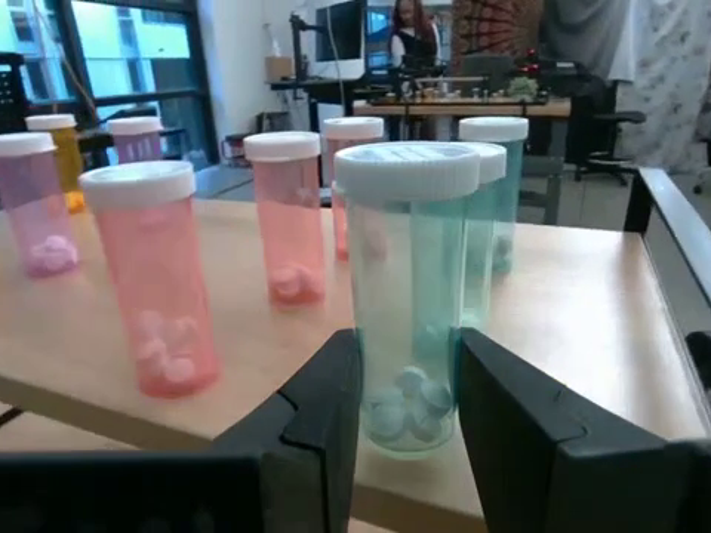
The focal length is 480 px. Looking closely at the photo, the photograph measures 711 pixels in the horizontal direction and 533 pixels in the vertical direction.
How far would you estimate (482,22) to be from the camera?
4287 mm

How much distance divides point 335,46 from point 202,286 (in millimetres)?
3368

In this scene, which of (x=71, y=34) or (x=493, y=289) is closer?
(x=493, y=289)

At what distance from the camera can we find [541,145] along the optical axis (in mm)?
2876

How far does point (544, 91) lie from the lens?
268.8 centimetres

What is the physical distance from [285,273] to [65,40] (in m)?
4.43

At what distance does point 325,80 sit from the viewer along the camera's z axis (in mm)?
3212

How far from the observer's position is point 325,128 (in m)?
0.21

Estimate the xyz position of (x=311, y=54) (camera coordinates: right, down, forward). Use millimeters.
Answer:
(-298, -1458, 3284)

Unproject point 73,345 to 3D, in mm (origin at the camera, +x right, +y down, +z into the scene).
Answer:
(-96, 27, 164)

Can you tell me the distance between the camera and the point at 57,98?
139.90 inches

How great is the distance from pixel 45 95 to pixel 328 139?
13.768ft

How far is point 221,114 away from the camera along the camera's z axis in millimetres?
4896

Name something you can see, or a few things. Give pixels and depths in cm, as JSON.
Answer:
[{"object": "teal medicine bottle", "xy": [411, 282], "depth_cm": 8.8}]

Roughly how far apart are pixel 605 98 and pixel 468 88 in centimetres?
163.0

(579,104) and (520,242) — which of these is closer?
(520,242)

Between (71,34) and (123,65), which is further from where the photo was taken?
(123,65)

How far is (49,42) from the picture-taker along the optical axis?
3.50 m
